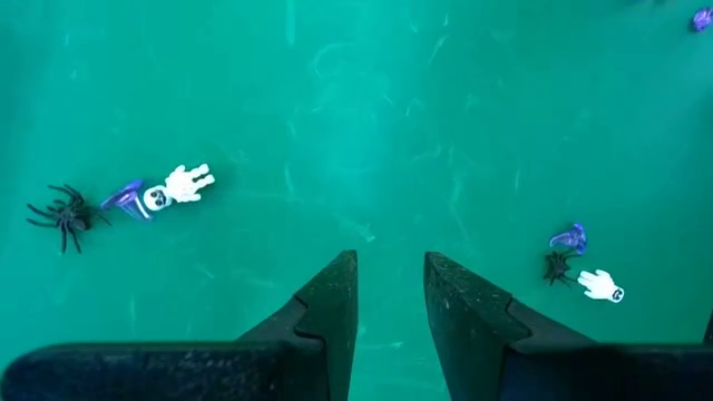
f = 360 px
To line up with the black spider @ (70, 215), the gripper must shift left.
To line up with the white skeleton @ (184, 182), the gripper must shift left.
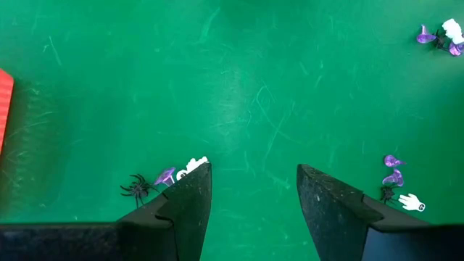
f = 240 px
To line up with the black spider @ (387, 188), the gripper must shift right.
